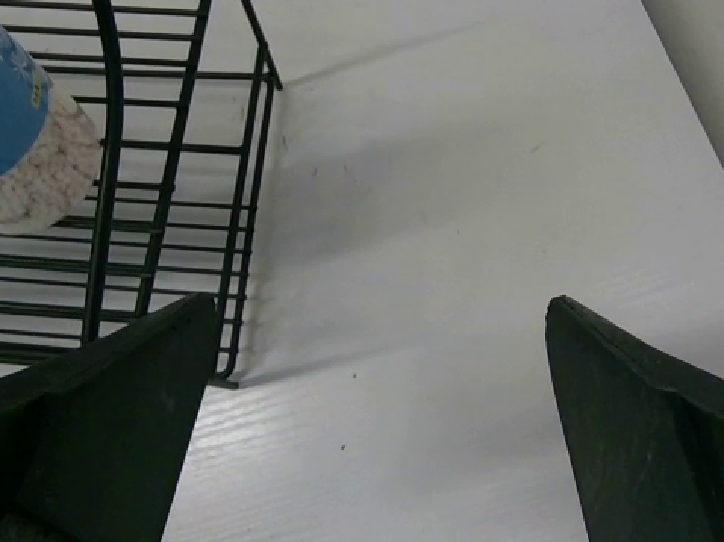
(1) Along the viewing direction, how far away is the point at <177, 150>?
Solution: 24.1 cm.
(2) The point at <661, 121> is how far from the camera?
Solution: 37.1 cm.
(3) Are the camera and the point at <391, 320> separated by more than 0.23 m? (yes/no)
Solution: Yes.
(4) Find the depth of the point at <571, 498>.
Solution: 32.8 cm.
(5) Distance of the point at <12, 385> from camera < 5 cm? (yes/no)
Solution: No.
